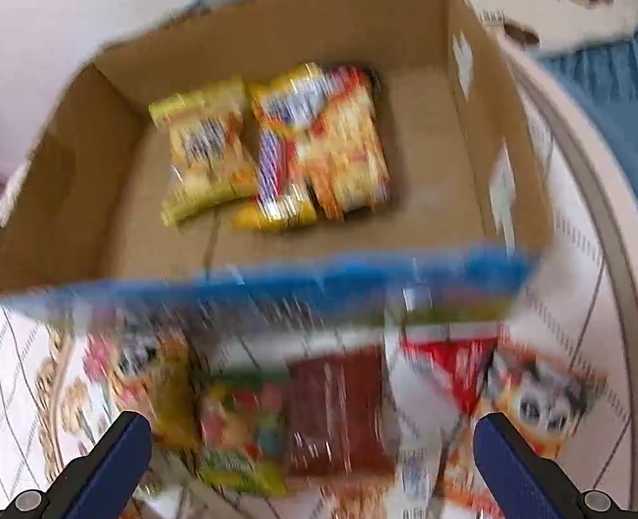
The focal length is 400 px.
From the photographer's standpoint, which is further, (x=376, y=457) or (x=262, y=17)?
(x=262, y=17)

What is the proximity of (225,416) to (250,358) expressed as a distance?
43 millimetres

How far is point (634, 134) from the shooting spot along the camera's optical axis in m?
0.593

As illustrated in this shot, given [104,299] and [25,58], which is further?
[25,58]

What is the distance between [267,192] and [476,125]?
0.490ft

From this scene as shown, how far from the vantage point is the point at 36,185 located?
0.835ft

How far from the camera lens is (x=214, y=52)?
30.8 cm

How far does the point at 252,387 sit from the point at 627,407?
0.252 meters

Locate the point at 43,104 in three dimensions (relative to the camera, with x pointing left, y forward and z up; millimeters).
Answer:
(1050, 1194, 633)

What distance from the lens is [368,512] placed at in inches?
7.88

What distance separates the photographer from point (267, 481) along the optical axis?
222mm

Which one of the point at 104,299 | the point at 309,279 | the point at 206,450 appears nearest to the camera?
the point at 309,279

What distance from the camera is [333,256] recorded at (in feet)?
0.875

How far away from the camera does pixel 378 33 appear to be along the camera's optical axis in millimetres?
292

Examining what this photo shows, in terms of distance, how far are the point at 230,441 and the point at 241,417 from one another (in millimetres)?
18

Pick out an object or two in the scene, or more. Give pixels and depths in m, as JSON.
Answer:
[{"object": "open cardboard box", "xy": [107, 200], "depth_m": 0.330}, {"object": "cartoon packet", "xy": [539, 399], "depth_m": 0.195}, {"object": "dark red packet", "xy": [339, 413], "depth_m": 0.228}, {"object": "green-yellow packet", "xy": [243, 437], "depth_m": 0.235}]

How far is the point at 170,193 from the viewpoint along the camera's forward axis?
0.311m

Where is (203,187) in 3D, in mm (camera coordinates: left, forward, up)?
(89, 300, 57)
